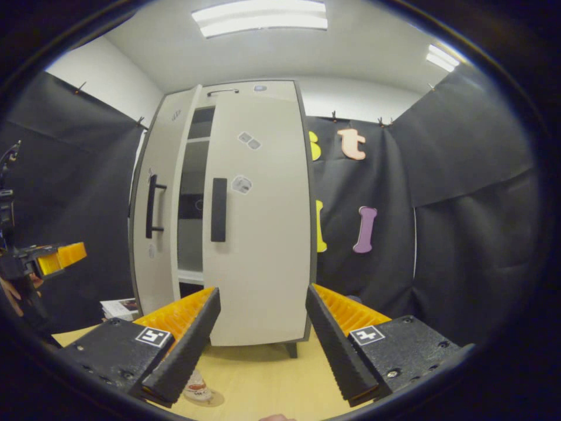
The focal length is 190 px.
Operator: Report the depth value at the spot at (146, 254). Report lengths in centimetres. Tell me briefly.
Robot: The spot at (146, 254) sits about 39 centimetres away.
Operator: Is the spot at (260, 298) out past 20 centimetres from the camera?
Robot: Yes
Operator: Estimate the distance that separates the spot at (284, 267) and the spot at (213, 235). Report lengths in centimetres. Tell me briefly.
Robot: Close to 19 centimetres.
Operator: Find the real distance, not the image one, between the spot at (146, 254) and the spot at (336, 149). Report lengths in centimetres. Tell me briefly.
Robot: The distance is about 108 centimetres.
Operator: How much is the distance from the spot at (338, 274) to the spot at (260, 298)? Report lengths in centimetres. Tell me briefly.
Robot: Straight line: 72 centimetres.
